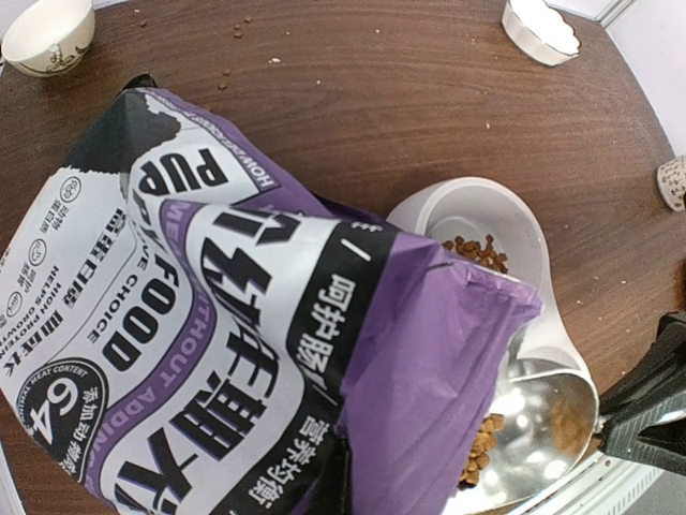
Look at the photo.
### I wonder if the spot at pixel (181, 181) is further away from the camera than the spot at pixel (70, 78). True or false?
False

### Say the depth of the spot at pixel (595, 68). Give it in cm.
Around 48.8 cm

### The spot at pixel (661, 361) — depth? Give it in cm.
Around 11.5 cm

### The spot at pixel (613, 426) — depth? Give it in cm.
Around 10.8 cm

